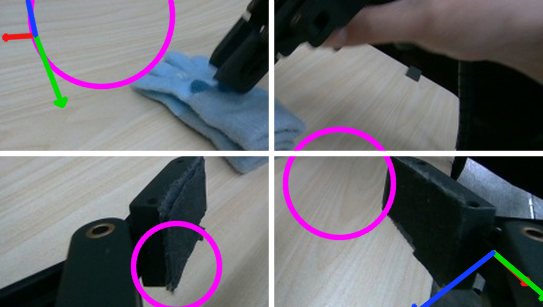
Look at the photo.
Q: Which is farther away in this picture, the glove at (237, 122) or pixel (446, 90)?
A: pixel (446, 90)
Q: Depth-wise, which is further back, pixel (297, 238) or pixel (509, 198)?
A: pixel (509, 198)
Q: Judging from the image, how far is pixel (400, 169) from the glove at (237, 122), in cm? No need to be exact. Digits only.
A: 12
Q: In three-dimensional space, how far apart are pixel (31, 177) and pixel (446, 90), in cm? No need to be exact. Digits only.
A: 50
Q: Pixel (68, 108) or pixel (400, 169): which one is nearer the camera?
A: pixel (400, 169)
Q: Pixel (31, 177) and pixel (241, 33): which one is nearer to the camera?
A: pixel (31, 177)
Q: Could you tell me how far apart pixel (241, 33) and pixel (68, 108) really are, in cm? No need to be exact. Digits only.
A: 13
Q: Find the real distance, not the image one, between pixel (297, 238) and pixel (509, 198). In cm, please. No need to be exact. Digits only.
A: 164
